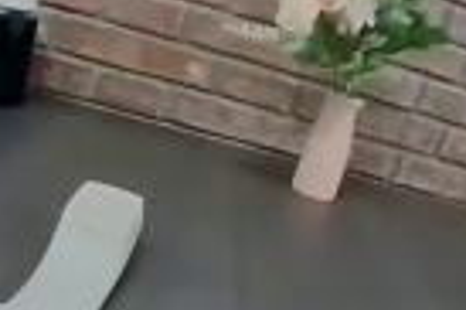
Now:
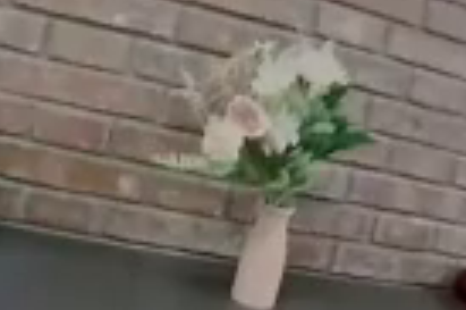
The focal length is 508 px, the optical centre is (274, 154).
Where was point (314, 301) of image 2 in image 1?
[375, 204]
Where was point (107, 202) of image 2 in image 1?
[175, 87]
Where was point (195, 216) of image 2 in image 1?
[262, 109]
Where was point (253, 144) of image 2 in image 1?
[328, 20]
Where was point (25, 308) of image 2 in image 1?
[86, 168]
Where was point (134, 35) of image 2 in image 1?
out of view
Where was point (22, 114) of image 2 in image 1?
out of view
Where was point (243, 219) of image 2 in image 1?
[309, 117]
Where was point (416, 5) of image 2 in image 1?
out of view
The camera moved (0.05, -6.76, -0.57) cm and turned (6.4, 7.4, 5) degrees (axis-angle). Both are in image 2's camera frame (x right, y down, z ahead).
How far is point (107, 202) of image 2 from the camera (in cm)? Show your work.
Same point in image 1: (175, 87)
Lens distortion: too large to triangulate
Depth ≈ 71.9 cm
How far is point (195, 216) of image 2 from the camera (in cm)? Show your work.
Same point in image 1: (262, 109)
Lens distortion: small
Without the rotation = (262, 109) rotated by (-6.4, -7.4, -5) degrees = (195, 170)
Parallax in y = 170 − 216 = -46 px
Pixels from centre = 170 − 154 = 16 px
Depth = (focal length × move down − pixels from centre × move ahead) / parallax = (508 × (-6.76) − 16 × (-0.57)) / (-46) = (-3434.08 − (-9.12)) / (-46) = -3424.96 / (-46) = 74.5 cm
